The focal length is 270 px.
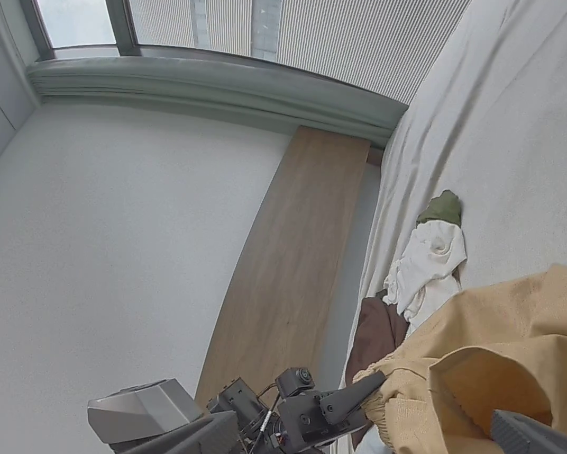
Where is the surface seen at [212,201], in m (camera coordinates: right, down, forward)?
(-0.325, -0.121, 1.304)

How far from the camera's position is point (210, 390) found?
2.835 ft

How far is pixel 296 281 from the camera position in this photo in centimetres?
103.3

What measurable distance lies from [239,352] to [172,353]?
0.890 feet

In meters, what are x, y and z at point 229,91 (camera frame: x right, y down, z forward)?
(-0.287, -0.669, 1.362)

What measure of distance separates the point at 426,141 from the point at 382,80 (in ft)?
2.19

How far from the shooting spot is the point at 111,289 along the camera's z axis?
1116mm

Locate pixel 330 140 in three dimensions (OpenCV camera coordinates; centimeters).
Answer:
(22.3, -44.7, 139.3)

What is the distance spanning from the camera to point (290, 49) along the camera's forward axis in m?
1.26

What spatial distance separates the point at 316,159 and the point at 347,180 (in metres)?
0.19

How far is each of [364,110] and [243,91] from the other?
58.9 centimetres

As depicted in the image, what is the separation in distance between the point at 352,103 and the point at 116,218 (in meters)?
1.22

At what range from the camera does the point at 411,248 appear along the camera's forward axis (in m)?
0.45

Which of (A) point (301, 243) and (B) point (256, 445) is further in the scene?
(A) point (301, 243)

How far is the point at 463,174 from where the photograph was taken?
42.4 centimetres

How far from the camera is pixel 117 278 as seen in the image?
1.14 m

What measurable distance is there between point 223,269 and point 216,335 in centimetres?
26.7

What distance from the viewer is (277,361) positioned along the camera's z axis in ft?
2.93

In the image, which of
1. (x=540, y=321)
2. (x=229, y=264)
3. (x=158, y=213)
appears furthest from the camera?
(x=158, y=213)

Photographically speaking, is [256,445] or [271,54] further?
[271,54]

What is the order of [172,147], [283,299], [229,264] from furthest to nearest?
[172,147], [229,264], [283,299]

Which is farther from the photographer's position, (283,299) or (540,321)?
(283,299)

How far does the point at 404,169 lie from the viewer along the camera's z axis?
866 millimetres
